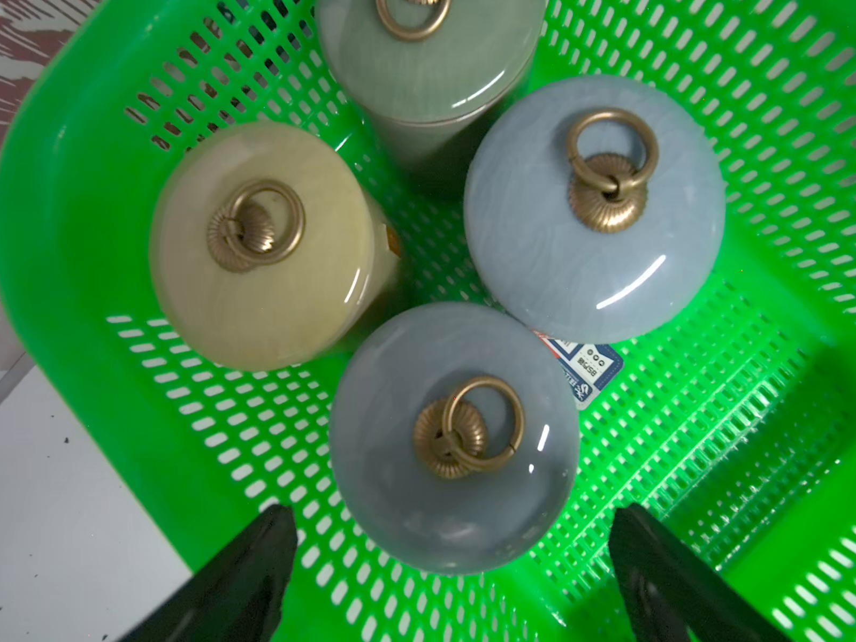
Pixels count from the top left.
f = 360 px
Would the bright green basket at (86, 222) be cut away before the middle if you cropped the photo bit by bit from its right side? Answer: No.
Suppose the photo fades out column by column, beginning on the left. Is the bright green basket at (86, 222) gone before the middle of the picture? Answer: Yes.
